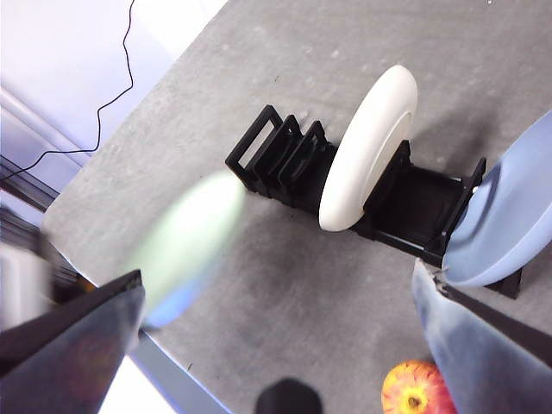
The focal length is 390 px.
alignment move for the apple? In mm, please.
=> right: 117, down: 203
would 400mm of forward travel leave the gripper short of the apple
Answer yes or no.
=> No.
